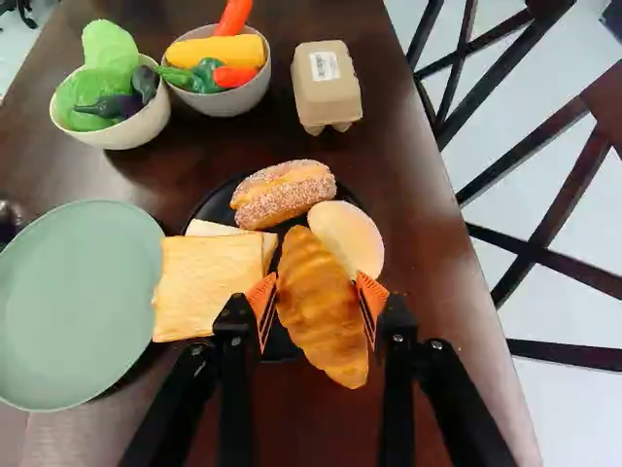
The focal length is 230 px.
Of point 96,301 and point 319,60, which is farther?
point 319,60

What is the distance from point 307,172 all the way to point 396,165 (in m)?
0.15

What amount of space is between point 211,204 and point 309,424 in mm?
293

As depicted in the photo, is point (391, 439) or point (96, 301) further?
point (96, 301)

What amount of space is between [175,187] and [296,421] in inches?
13.75

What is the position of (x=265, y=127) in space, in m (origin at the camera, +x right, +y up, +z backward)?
(-0.090, 0.192, -0.384)

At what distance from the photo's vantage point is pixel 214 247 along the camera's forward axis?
26.2 cm

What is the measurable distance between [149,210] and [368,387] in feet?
1.23

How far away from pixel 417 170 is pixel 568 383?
1180 mm

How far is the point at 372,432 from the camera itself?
239mm

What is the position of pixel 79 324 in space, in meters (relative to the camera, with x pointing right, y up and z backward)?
(-0.290, -0.097, -0.271)

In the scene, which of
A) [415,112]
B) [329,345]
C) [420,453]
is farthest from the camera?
[415,112]

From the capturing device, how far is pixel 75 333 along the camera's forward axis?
26.8 cm

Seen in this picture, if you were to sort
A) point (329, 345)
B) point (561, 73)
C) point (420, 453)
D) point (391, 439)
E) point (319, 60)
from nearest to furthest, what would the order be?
point (391, 439) → point (329, 345) → point (420, 453) → point (319, 60) → point (561, 73)

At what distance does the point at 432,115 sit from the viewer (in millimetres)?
689

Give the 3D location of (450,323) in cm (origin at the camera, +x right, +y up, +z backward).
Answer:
(15.5, -9.5, -27.5)

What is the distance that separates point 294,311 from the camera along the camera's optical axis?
180mm

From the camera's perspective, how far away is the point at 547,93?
1.41 metres

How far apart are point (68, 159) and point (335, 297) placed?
19.45 inches

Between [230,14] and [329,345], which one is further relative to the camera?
[230,14]

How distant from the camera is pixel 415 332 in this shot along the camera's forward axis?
0.423 feet

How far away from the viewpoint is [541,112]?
1.34m

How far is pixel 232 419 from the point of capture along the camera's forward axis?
0.09 m
